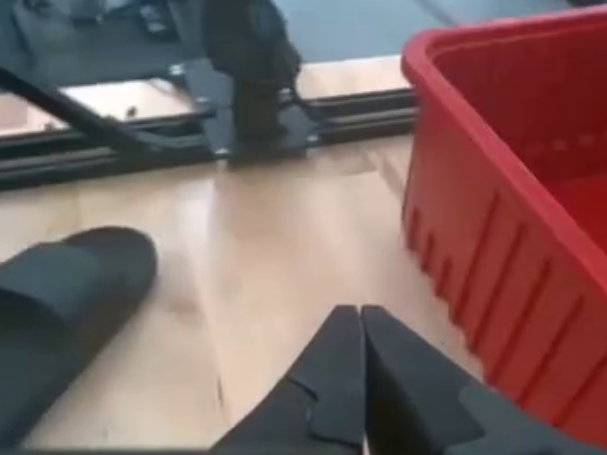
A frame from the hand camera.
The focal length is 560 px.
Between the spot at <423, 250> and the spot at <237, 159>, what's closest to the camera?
The spot at <423, 250>.
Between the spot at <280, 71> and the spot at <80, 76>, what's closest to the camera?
The spot at <280, 71>.
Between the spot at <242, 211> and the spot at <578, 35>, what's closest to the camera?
The spot at <578, 35>.
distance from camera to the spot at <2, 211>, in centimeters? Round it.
About 57 centimetres.
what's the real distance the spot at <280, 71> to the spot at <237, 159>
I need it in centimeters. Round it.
About 11 centimetres.
